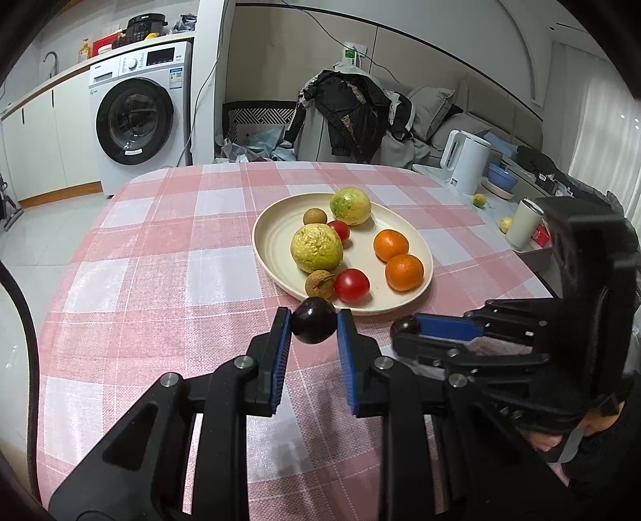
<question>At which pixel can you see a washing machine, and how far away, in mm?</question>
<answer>column 136, row 116, 1078 mm</answer>
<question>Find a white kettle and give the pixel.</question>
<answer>column 467, row 160</answer>
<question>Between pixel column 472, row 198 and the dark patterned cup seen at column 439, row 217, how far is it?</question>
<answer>Can't see any dark patterned cup</answer>
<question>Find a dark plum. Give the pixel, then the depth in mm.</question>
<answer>column 315, row 326, 124 mm</answer>
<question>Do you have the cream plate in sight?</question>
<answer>Yep</answer>
